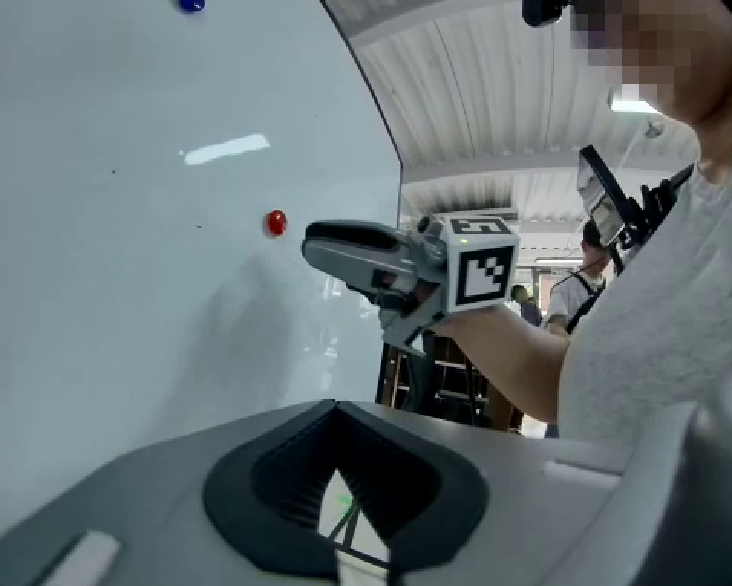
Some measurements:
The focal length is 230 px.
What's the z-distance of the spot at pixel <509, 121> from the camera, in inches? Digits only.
68.3
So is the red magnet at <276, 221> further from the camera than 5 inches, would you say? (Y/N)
Y.
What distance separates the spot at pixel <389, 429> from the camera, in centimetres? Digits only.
7.4
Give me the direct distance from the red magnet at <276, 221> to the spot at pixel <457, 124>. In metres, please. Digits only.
2.483
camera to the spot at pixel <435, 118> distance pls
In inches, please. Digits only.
73.6
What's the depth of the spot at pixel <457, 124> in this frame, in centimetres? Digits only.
191.1
